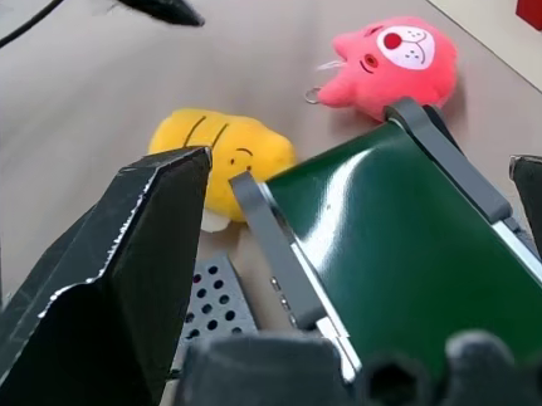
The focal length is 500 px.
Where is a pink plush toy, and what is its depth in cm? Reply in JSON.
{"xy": [399, 58], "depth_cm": 32.2}
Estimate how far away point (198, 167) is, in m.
0.095
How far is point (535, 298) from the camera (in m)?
0.200
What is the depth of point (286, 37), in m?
0.443
